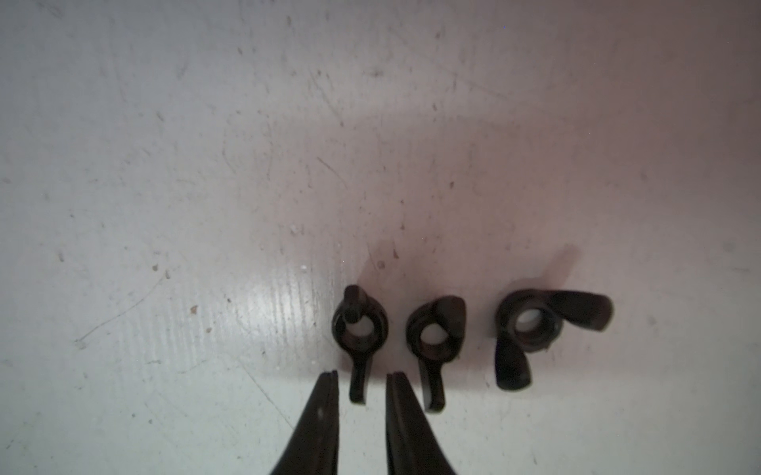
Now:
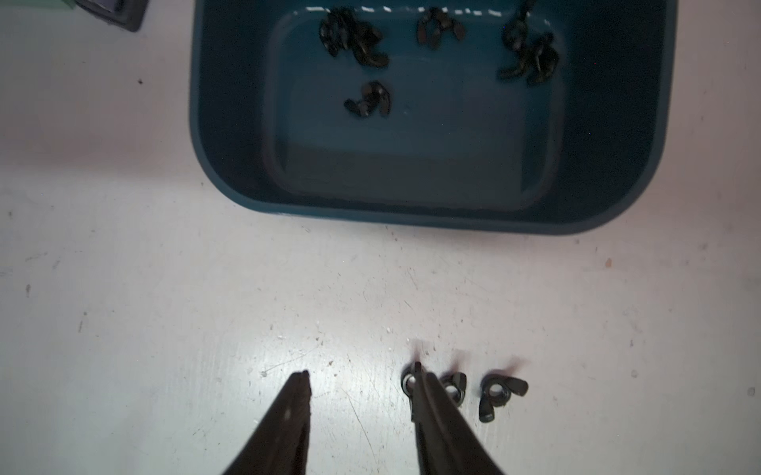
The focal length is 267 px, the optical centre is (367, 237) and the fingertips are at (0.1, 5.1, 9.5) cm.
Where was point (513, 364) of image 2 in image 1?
[567, 263]
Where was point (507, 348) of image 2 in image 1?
[557, 232]
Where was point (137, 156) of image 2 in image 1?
out of view
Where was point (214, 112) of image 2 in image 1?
out of view
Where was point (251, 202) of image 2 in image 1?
out of view
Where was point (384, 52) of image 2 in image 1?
out of view
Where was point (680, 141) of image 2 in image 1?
out of view
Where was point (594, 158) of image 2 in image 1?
out of view
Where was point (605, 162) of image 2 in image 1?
out of view
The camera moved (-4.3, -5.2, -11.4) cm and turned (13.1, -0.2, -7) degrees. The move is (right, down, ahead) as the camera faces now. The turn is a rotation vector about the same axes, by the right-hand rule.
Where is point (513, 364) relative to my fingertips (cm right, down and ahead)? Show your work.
In image 1: (567, 263)
Lens distortion: small
With the camera's turn undone = (567, 263) rotated by (-13.1, 0.2, 7) degrees = (572, 354)
Disparity in x = 572 - 513 = 59 px
Pixels from centre = 572 - 367 = 205 px
Depth = (focal length · move right - pixels from centre · move ahead) / disparity = (267 · (-4.3) - 205 · (-11.4)) / 59 = (-1148.1 - (-2337)) / 59 = 1188.9 / 59 = 20.2 cm
Right of the camera ≈ 11.1 cm
Down from the camera ≈ 9.0 cm
Offset = (right, down, depth) - fingertips = (11.1, 9.0, 20.2) - (0.1, 5.1, 9.5) = (11.0, 3.9, 10.7) cm
If I closed now, would that point be between the fingertips? no
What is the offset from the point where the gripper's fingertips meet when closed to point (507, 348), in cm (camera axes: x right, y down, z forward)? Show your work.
In image 1: (557, 232)
Lens distortion: small
With the camera's turn undone = (557, 232) rotated by (-13.1, 0.2, 7) degrees = (560, 318)
Disparity in x = 560 - 507 = 53 px
Pixels from centre = 560 - 367 = 193 px
Depth = (focal length · move right - pixels from centre · move ahead) / disparity = (267 · (-4.3) - 193 · (-11.4)) / 53 = (-1148.1 - (-2200.2)) / 53 = 1052.1 / 53 = 19.9 cm
Right of the camera ≈ 10.6 cm
Down from the camera ≈ 7.7 cm
Offset = (right, down, depth) - fingertips = (10.6, 7.7, 19.9) - (0.1, 5.1, 9.5) = (10.5, 2.6, 10.4) cm
If I closed now, would that point be between the fingertips? no
